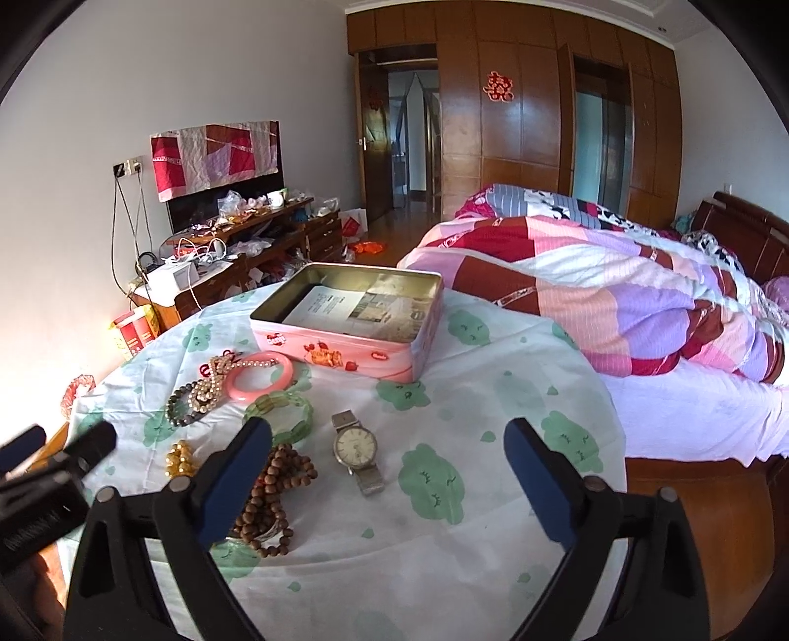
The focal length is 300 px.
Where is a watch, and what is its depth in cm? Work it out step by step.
Pixel: (354, 444)
Edges: (335, 456), (377, 449)
Size in the image = √((377 − 335)² + (456 − 449)²) = 43 px
Physical size ≈ 3.1 cm
Distance = focal length × physical size / size in the image = 300 × 3.1 / 43 = 21.6 cm
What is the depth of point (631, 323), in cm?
45.4
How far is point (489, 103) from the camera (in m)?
2.123
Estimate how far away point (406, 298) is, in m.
0.415
